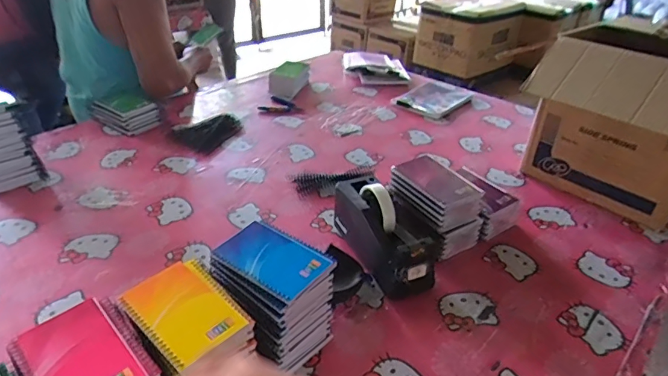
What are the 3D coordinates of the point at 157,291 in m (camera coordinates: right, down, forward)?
(-0.198, 0.116, 0.514)

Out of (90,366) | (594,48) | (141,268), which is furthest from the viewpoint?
(594,48)

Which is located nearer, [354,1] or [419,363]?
[419,363]

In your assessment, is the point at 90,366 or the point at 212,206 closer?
the point at 90,366

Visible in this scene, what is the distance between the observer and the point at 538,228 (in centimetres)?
83.4

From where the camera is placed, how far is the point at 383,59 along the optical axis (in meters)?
1.68

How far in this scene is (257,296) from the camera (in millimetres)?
532

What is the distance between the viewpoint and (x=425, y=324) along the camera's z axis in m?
0.63

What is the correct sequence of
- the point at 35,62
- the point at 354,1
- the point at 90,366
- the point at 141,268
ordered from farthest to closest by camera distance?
the point at 354,1 > the point at 35,62 > the point at 141,268 > the point at 90,366

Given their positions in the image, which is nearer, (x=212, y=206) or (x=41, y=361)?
(x=41, y=361)

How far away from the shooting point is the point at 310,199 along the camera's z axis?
87.2 centimetres

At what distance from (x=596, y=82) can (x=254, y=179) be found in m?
0.68

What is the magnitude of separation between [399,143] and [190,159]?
0.48 metres

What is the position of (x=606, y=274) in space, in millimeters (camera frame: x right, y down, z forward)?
(440, 139, 740)

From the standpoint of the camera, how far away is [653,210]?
831mm

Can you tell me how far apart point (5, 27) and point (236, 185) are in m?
1.17

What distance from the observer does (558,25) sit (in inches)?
89.61

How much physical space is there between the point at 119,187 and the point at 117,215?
9.7 centimetres

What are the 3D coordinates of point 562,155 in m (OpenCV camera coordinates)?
(0.448, -0.064, 0.899)

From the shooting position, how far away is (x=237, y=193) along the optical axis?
0.90m

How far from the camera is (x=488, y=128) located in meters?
1.18

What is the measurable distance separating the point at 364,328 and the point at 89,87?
1.09 meters

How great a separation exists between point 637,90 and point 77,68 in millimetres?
1348
